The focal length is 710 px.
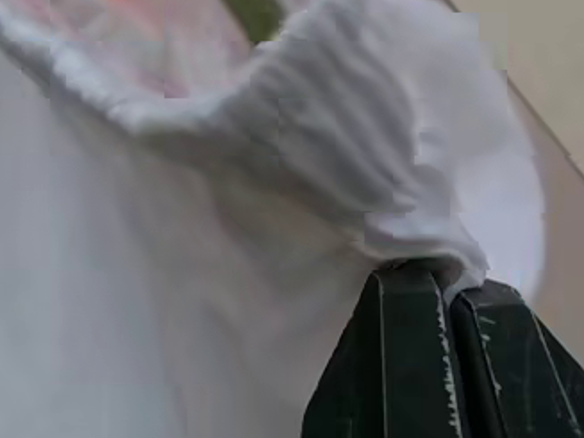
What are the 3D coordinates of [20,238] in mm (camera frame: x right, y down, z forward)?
(-90, 7, 250)

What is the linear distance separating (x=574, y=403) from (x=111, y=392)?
204mm

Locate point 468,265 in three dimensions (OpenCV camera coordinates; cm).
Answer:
(2.1, 0.5, 8.0)

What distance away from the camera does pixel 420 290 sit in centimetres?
7.4

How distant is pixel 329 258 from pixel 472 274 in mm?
33

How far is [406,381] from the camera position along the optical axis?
2.53 inches

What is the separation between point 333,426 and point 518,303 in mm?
25

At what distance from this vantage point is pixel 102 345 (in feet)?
0.805

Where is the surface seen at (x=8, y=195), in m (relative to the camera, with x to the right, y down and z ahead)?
(-0.096, -0.008, 0.253)

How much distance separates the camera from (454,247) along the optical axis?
0.264ft

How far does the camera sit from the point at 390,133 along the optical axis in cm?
8.0

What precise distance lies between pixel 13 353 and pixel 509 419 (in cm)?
21.0

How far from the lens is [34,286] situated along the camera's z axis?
0.808 ft

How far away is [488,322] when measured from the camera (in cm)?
7.0

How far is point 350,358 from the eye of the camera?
71mm

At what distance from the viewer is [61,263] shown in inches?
9.83
